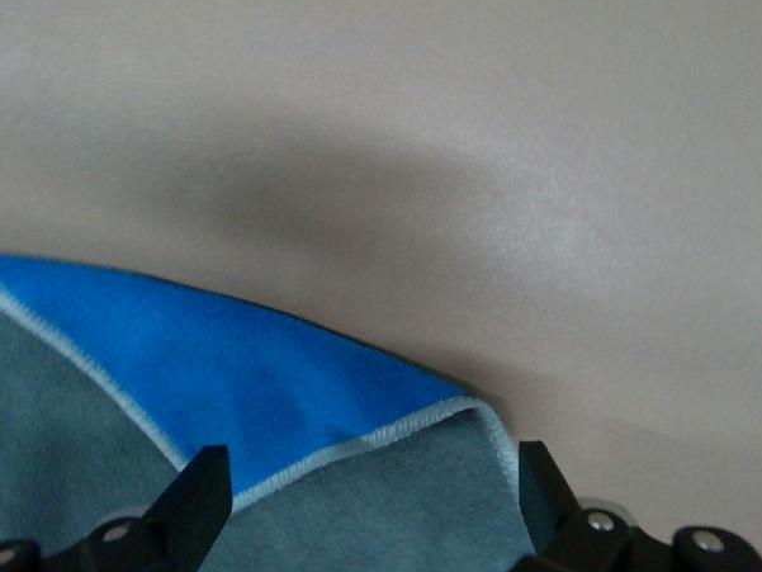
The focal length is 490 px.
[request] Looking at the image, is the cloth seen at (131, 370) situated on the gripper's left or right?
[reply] Left.
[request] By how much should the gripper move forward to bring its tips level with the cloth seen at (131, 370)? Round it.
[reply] 1 in.
